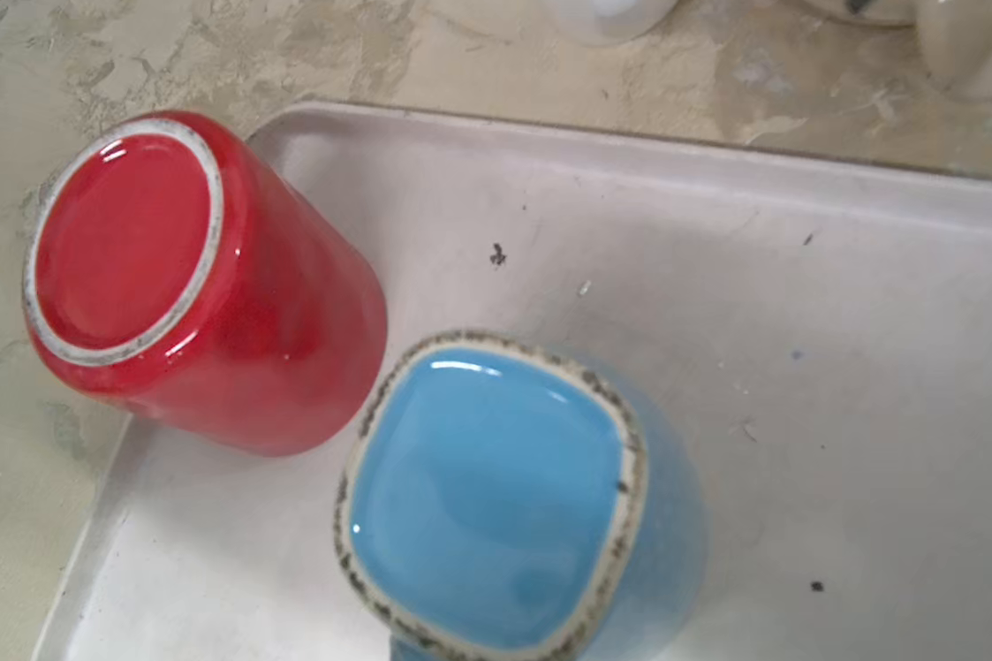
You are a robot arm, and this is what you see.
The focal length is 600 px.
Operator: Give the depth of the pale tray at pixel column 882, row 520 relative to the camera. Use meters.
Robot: 0.166m or so.
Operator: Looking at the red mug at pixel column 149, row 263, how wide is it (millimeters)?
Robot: That'd be about 79mm.
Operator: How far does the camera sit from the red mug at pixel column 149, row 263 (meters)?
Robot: I'd estimate 0.167m.
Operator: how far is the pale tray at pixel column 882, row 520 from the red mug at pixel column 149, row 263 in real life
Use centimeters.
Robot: Around 21.6cm, point to point.
